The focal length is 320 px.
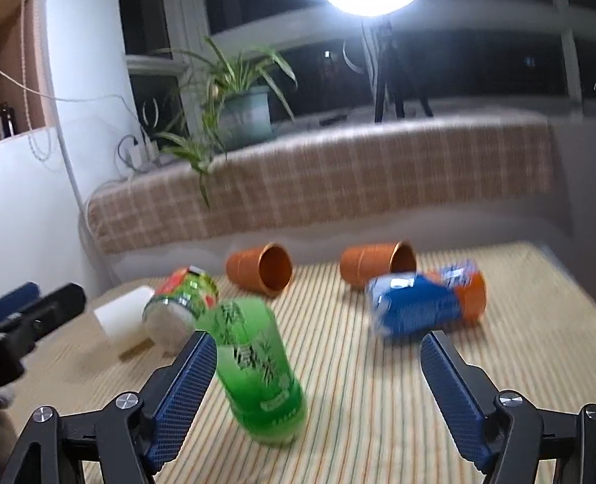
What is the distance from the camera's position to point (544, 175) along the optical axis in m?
0.42

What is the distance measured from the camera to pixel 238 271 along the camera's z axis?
0.47 m

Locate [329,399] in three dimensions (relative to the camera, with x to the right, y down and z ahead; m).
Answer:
(0.029, 0.149, 0.280)

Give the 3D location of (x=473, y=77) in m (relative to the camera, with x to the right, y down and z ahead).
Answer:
(0.687, -0.668, 1.031)

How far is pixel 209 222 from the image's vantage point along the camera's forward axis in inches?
22.84

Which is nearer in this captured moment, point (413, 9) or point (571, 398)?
point (571, 398)

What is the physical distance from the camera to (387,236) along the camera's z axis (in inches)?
20.85

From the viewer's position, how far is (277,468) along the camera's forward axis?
218 mm

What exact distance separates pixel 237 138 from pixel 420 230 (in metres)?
0.40

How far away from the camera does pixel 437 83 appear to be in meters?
1.07

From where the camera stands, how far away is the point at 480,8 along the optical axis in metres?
0.88

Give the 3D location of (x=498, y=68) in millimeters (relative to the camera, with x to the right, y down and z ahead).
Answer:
(797, -714, 985)

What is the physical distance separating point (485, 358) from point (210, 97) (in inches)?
21.35

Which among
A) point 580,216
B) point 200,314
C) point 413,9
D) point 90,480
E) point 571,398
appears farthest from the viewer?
point 413,9

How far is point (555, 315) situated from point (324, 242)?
1.254 ft

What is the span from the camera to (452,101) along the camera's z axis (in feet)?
3.57

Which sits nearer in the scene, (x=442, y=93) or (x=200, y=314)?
(x=200, y=314)

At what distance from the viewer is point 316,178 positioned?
509 millimetres

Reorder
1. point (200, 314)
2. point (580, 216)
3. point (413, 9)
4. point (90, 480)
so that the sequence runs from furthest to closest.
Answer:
1. point (413, 9)
2. point (580, 216)
3. point (200, 314)
4. point (90, 480)

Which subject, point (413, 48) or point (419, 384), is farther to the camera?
point (413, 48)

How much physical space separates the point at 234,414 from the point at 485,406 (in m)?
0.23

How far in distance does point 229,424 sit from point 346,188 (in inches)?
14.97

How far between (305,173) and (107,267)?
1.749 feet
